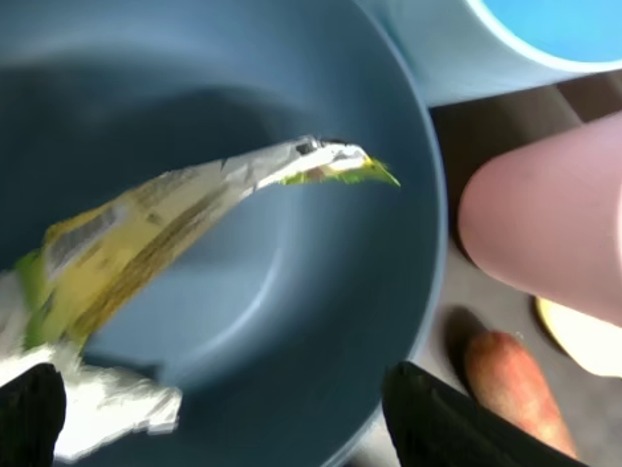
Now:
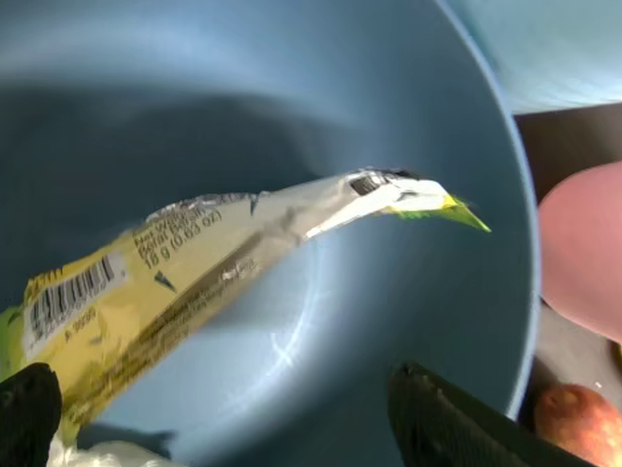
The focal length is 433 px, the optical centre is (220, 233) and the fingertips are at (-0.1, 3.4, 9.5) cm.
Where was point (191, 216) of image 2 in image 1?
[177, 176]
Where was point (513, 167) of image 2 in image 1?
[424, 138]
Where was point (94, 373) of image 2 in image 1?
[102, 288]
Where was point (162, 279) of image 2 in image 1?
[152, 218]
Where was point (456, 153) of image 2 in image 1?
[384, 129]
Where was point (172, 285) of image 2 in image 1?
[159, 222]
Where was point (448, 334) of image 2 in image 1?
[380, 279]
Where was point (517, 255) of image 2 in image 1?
[427, 210]
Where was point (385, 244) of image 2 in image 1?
[334, 207]
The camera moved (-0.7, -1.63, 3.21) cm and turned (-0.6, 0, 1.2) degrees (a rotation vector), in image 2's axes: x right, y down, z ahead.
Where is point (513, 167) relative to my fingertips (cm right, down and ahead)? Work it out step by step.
Same point in image 1: (424, 138)
Lens distortion: small
Corrected for the turn = (424, 138) rotated by (0.6, 0, -1.2) degrees = (422, 129)
Parallax in x = 422 - 513 = -91 px
Pixels from centre = 422 - 220 = 202 px
Depth = (focal length * move right - pixels from centre * move ahead) / parallax = (433 * (-0.7) - 202 * 3.21) / (-91) = (-303.1 - 648.42) / (-91) = -951.52 / (-91) = 10.5 cm
Right of the camera = (x - centre x) * depth / focal length = (513 - 220) * 10.5 / 433 = 7.1 cm
Down from the camera = (y - centre y) * depth / focal length = (167 - 233) * 10.5 / 433 = -1.6 cm
From the fingertips = (right, down, depth) - fingertips = (7.1, -1.6, 10.5) - (-0.1, 3.4, 9.5) = (7.2, -5.0, 1.0) cm
Between the fingers? no
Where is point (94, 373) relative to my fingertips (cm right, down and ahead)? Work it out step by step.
Same point in image 1: (102, 288)
Lens distortion: small
Corrected for the turn = (102, 288) rotated by (0.6, 0, -1.2) degrees = (103, 286)
Parallax in y = 286 - 373 = -87 px
Pixels from centre = 286 - 233 = 53 px
Depth = (focal length * move down - pixels from centre * move ahead) / parallax = (433 * (-1.63) - 53 * 3.21) / (-87) = (-705.79 - 170.13) / (-87) = -875.92 / (-87) = 10.1 cm
Right of the camera = (x - centre x) * depth / focal length = (94 - 220) * 10.1 / 433 = -2.9 cm
Down from the camera = (y - centre y) * depth / focal length = (373 - 233) * 10.1 / 433 = 3.3 cm
From the fingertips = (right, down, depth) - fingertips = (-2.9, 3.3, 10.1) - (-0.1, 3.4, 9.5) = (-2.8, -0.1, 0.6) cm
Between the fingers? maybe
